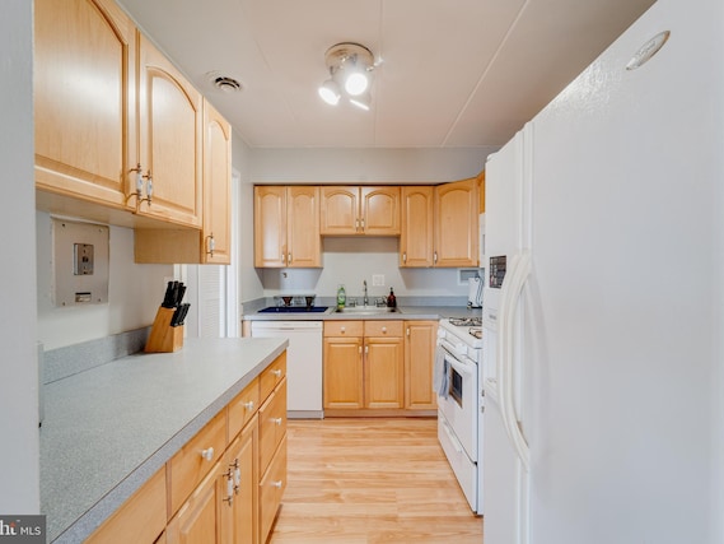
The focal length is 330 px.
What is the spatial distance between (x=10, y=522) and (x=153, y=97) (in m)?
1.26

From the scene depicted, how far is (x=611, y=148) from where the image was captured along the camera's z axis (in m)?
0.60

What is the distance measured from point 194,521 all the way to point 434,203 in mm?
2894

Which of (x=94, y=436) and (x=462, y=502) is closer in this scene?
(x=94, y=436)

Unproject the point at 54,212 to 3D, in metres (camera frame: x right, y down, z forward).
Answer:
(-1.05, -0.21, 1.15)

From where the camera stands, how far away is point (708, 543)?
0.42 m

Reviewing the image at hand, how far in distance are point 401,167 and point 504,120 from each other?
937 millimetres

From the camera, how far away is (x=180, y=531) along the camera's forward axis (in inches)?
32.1

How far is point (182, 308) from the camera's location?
1.56 metres

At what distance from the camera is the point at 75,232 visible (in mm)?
1257

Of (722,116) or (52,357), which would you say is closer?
(722,116)

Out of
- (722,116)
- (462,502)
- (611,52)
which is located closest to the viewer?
(722,116)

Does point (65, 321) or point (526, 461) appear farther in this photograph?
point (65, 321)

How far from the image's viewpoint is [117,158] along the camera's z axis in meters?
1.01

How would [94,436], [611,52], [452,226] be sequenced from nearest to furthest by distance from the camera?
[611,52], [94,436], [452,226]

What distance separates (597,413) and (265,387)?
4.03ft

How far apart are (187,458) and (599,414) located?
37.0 inches

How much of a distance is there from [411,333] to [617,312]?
2.37 meters

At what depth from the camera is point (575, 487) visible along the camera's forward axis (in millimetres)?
687

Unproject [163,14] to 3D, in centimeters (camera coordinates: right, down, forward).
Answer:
(-92, -120, 155)

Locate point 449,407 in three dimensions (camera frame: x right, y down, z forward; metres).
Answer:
(0.56, 0.87, 2.13)

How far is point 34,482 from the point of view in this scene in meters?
0.37

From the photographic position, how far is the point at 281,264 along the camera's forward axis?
3.20 m
